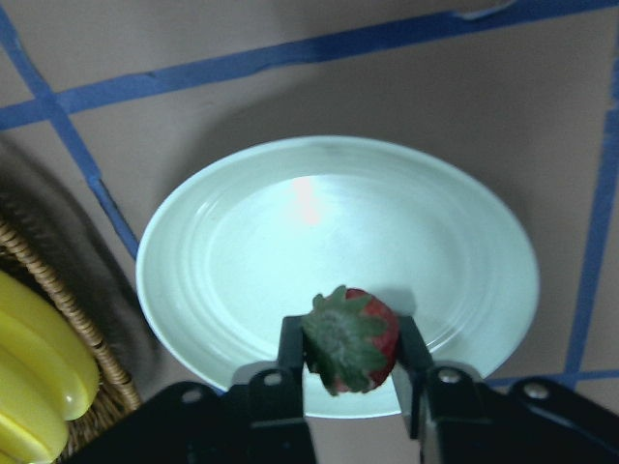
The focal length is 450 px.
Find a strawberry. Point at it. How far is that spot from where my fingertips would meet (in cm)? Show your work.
Where the fingertips would meet: pixel (349, 340), depth ≈ 15.9 cm
Strawberry: pixel (351, 329), depth ≈ 14.2 cm
Ahead = object depth − fingertip depth = 14.2 − 15.9 = -1.7 cm
Right of the fingertips ≈ -0.1 cm
Down from the fingertips ≈ -0.8 cm
Straight-line distance = √(ahead² + right² + down²) = √((-1.7)² + (-0.1)² + (-0.8)²) = 1.9 cm
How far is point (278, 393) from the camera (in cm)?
10.4
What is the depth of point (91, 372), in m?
0.271
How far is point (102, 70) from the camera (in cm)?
18.6
